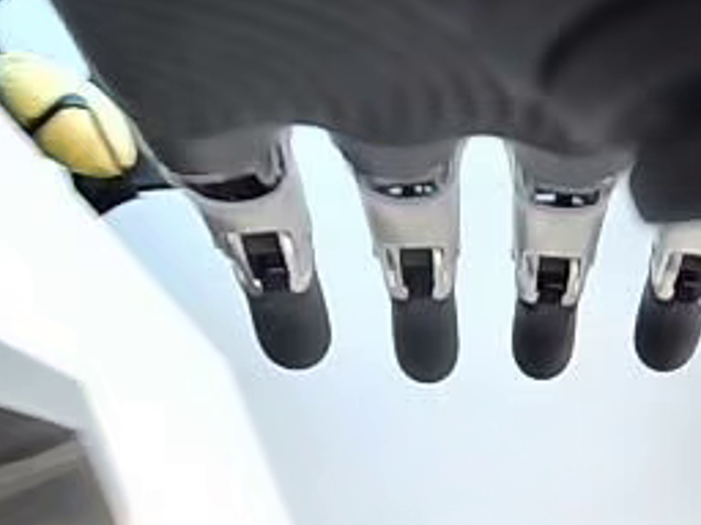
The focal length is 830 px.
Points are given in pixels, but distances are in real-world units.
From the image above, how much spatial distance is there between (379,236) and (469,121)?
0.07 m

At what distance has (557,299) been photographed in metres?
0.18

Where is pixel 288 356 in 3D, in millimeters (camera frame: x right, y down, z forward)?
(-13, 20, 187)

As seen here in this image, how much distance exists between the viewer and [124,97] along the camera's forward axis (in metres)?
0.10

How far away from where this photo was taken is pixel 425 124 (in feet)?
0.32

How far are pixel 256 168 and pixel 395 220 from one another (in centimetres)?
3.6

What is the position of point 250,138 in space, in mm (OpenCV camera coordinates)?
(-11, -15, 111)

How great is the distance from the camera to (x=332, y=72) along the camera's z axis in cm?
8.8

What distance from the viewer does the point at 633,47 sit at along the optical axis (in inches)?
2.50

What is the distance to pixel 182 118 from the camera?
10.1cm

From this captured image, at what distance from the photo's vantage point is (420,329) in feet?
0.59

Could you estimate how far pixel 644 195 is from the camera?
0.257ft

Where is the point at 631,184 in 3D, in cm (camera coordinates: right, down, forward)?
(2.7, -0.8, 8.0)

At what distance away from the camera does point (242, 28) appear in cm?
8.4
